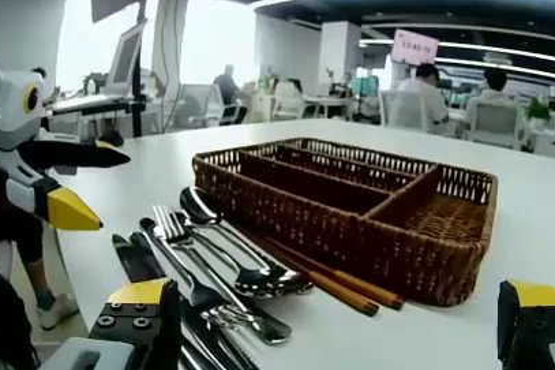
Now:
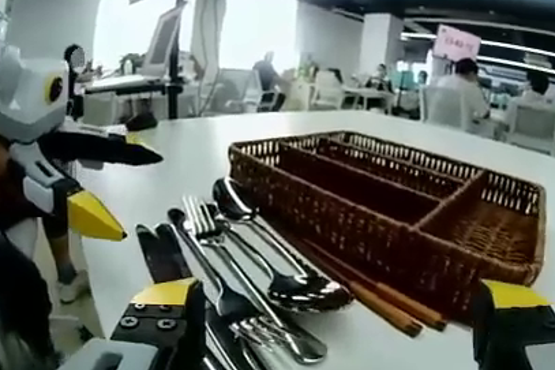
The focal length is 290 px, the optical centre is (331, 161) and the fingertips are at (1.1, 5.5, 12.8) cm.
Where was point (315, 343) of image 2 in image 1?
[280, 326]
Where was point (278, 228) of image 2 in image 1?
[242, 230]
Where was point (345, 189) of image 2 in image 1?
[302, 189]
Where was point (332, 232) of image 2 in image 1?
[291, 229]
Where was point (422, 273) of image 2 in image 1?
[375, 259]
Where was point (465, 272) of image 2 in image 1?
[414, 255]
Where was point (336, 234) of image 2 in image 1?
[294, 230]
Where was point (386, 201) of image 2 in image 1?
[341, 198]
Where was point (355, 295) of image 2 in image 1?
[314, 283]
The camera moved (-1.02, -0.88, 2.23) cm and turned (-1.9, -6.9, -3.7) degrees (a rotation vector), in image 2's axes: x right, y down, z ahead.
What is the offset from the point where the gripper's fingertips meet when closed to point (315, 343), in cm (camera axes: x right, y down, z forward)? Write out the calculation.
Match in image 1: (280, 326)
Lens distortion: too large to triangulate
Depth ≈ 14.6 cm
Right of the camera ≈ -1.0 cm
Down from the camera ≈ 10.7 cm
Offset = (right, down, depth) − fingertips = (-1.0, 10.7, 14.6) − (1.1, 5.5, 12.8) = (-2.1, 5.2, 1.8) cm
Is that point where the fingertips would close? no
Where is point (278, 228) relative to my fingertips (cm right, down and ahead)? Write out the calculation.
Match in image 1: (242, 230)
Lens distortion: too large to triangulate
Depth ≈ 27.4 cm
Right of the camera ≈ -5.2 cm
Down from the camera ≈ 6.5 cm
Offset = (right, down, depth) − fingertips = (-5.2, 6.5, 27.4) − (1.1, 5.5, 12.8) = (-6.3, 1.0, 14.6) cm
Is that point where the fingertips would close? no
